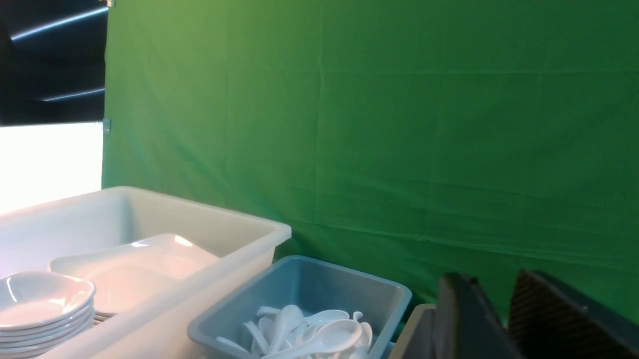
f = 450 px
For the log: distance between the point at (186, 19) and the point at (258, 140) in centimeters? -> 25.9 cm
For the log: distance between the point at (163, 156) and the point at (372, 257) in centimeters? -> 45.8 cm
For the log: distance between the point at (359, 253) and the point at (529, 96) in centimeters? -> 34.9 cm
